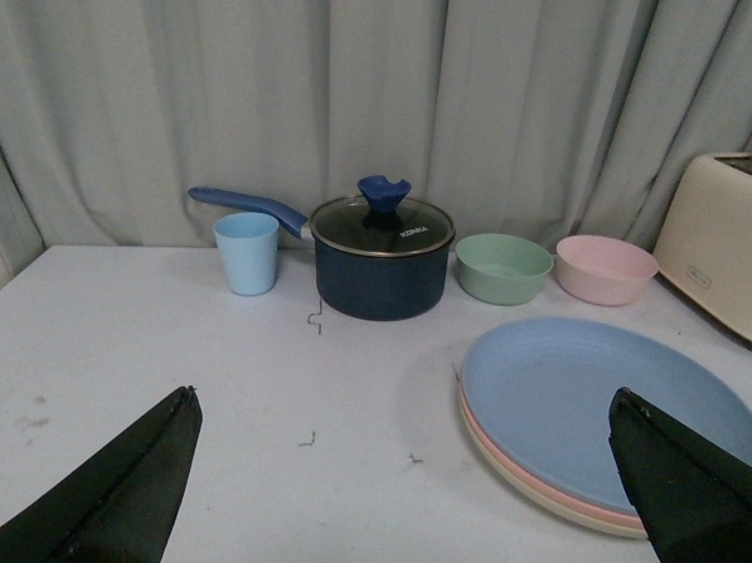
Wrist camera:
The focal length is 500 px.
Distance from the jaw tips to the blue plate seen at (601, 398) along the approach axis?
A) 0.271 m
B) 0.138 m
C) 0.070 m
A
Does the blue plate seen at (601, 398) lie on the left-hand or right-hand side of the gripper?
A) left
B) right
B
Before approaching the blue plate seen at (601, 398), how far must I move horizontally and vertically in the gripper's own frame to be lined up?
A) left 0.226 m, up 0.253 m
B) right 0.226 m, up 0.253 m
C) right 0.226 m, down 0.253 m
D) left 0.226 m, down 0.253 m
C
